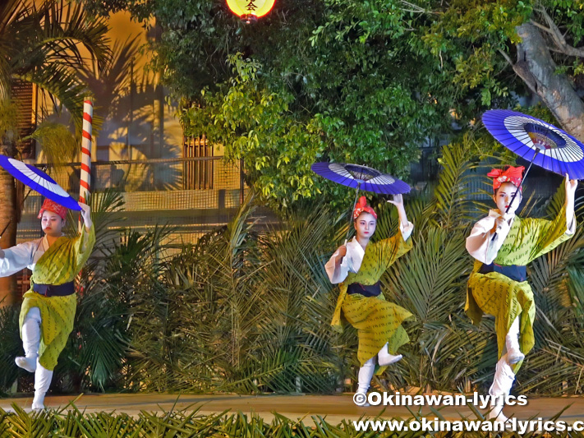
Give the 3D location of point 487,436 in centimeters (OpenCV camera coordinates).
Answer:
(96, 107, 846)

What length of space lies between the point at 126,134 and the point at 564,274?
11.9m

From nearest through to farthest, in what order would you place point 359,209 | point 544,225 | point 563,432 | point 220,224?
point 563,432, point 544,225, point 359,209, point 220,224

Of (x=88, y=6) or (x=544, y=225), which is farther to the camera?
(x=88, y=6)

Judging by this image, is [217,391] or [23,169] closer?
[23,169]

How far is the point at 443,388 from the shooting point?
1591 centimetres

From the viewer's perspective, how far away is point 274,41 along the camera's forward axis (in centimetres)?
1997

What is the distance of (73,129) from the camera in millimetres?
26573

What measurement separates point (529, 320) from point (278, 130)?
26.2ft

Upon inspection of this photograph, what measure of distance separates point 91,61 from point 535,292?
40.9 feet

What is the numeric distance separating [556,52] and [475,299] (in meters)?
7.11

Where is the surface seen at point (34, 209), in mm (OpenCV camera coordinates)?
(-3949, -151, 26462)

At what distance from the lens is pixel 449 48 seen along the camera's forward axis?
17.7 m

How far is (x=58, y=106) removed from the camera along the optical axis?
27.3 meters

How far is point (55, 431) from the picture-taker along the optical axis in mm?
9966

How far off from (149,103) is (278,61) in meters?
7.41

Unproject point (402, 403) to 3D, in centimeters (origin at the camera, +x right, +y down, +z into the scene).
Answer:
(89, 149, 1391)

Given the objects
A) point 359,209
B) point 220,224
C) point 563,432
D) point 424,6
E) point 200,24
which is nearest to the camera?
point 563,432

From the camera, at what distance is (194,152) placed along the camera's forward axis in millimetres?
26544

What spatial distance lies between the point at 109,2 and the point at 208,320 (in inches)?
224

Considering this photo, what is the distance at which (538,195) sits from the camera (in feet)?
69.8

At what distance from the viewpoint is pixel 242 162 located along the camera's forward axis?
2503 cm
